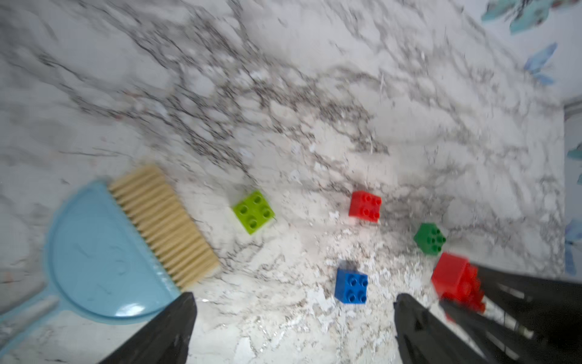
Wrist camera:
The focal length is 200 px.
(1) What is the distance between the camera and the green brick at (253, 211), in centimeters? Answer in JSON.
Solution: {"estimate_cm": 21}
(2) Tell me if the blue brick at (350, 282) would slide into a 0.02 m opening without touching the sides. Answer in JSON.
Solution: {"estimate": false}
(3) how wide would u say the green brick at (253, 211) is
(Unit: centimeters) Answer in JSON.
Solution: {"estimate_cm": 3}
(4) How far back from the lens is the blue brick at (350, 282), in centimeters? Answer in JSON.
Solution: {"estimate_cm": 24}
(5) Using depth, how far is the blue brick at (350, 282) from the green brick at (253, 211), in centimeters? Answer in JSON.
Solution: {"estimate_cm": 14}
